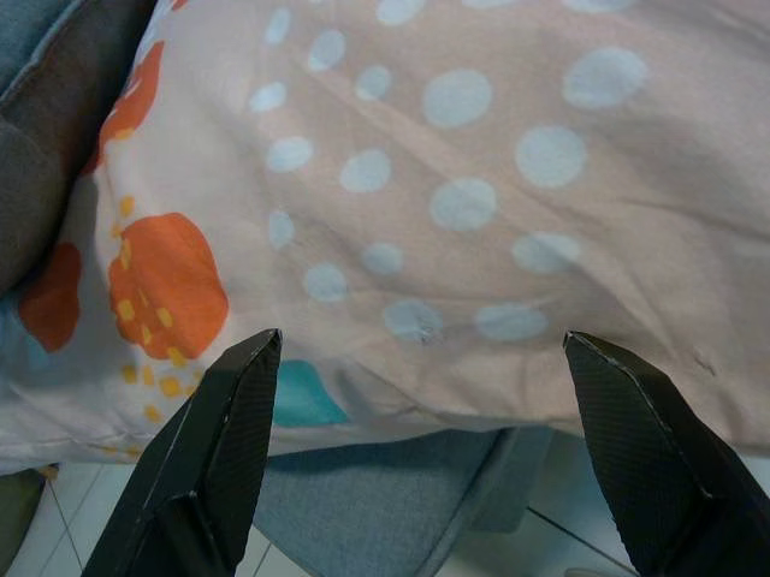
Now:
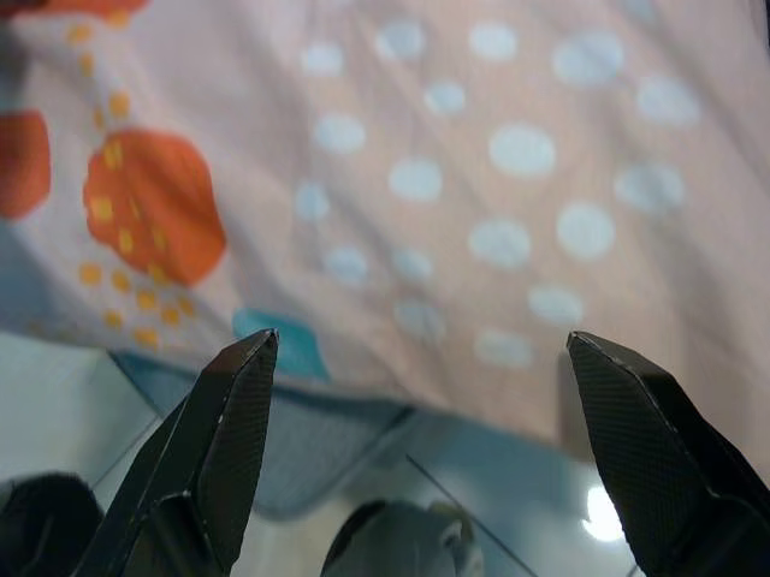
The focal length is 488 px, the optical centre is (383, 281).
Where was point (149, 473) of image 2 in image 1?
on the gripper
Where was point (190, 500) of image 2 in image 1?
on the gripper
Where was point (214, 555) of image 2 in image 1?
on the gripper
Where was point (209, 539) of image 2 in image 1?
on the gripper
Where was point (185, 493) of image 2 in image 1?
on the gripper
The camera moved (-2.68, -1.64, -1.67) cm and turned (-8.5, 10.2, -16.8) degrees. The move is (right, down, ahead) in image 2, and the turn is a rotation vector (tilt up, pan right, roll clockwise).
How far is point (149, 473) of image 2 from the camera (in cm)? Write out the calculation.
Match in image 1: it moves with the camera, so can't triangulate
Estimated depth ≈ 7.0 cm
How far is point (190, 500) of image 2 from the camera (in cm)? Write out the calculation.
Match in image 1: it moves with the camera, so can't triangulate
Estimated depth ≈ 6.8 cm
